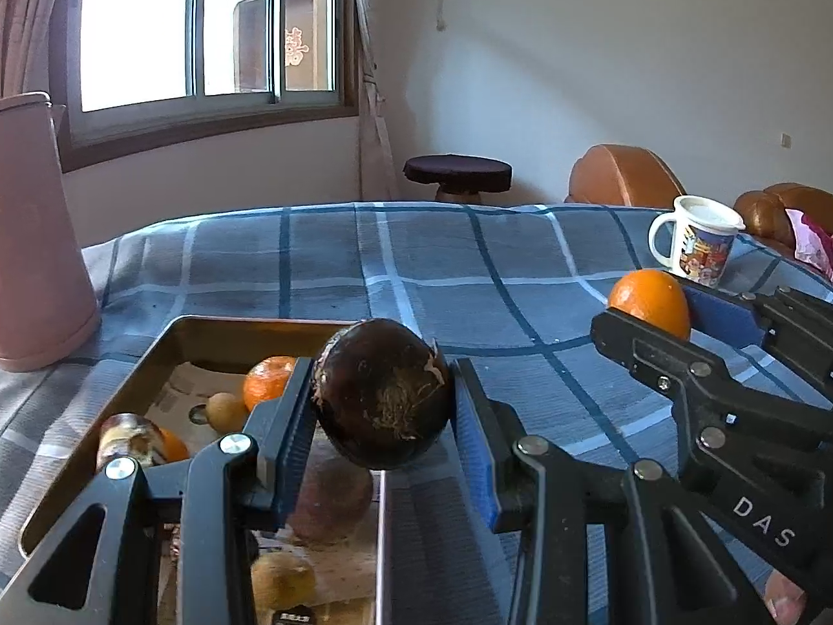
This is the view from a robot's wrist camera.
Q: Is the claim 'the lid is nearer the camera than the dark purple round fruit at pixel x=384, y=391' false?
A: yes
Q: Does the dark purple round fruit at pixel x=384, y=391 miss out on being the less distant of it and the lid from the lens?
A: no
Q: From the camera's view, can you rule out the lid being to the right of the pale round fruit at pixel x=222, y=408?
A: no
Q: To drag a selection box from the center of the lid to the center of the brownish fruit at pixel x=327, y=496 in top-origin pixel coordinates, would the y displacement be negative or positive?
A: positive
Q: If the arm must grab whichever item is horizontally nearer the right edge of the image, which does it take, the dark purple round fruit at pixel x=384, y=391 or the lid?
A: the lid
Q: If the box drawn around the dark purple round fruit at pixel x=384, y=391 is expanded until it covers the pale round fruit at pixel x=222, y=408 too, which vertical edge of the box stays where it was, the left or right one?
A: right
